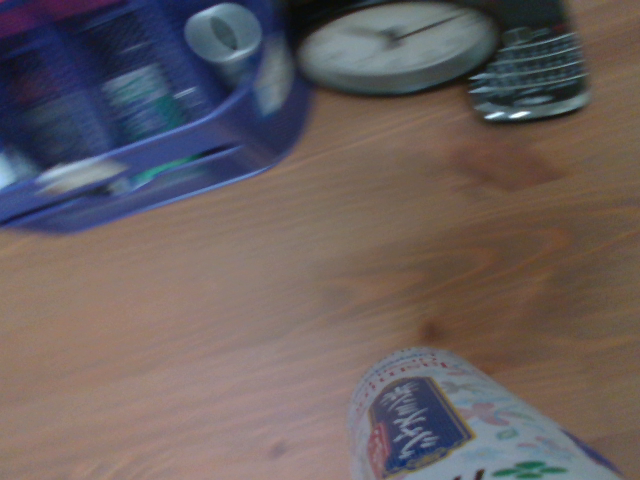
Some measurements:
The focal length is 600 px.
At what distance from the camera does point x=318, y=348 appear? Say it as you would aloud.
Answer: thirty-seven centimetres
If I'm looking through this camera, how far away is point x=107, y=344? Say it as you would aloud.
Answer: thirty-nine centimetres
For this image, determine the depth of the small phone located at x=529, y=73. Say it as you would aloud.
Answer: thirty-five centimetres
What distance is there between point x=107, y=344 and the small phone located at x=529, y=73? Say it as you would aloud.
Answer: thirty centimetres
